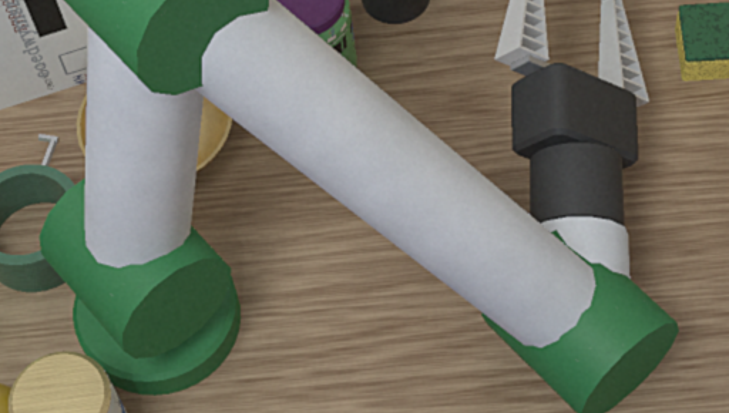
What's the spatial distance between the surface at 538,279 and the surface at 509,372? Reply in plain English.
Measured in 3D, the distance from the surface at 538,279 to the surface at 509,372 is 0.134m.
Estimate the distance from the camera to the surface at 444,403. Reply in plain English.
The depth of the surface at 444,403 is 1.181m.
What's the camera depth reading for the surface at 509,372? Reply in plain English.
The surface at 509,372 sits 1.190m from the camera.
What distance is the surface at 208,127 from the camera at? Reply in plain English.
The distance between the lens and the surface at 208,127 is 1.315m.
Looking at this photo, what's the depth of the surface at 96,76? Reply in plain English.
The surface at 96,76 sits 0.968m from the camera.
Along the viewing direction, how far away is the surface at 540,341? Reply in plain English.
The camera's distance to the surface at 540,341 comes out to 1.115m.
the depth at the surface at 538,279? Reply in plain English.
The distance between the lens and the surface at 538,279 is 1.081m.
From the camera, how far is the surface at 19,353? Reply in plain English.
From the lens, the surface at 19,353 is about 1.228m away.
